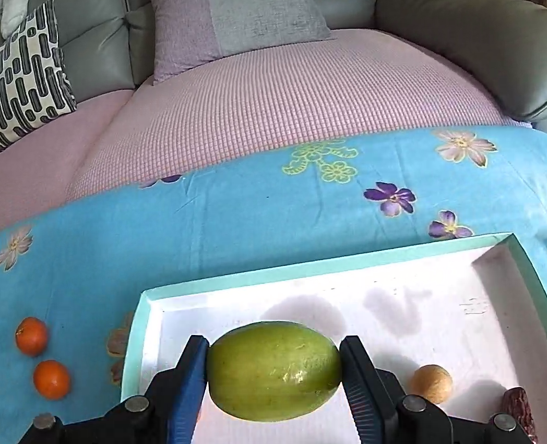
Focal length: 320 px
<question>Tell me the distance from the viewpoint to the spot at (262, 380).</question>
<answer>3.8 inches.</answer>
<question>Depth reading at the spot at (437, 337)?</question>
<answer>7.3 inches.</answer>
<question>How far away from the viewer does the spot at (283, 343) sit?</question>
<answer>4.0 inches.</answer>
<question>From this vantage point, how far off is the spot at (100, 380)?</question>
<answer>8.2 inches.</answer>
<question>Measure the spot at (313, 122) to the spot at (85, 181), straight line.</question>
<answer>14.2 inches.</answer>
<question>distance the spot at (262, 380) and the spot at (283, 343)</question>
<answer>0.6 inches.</answer>
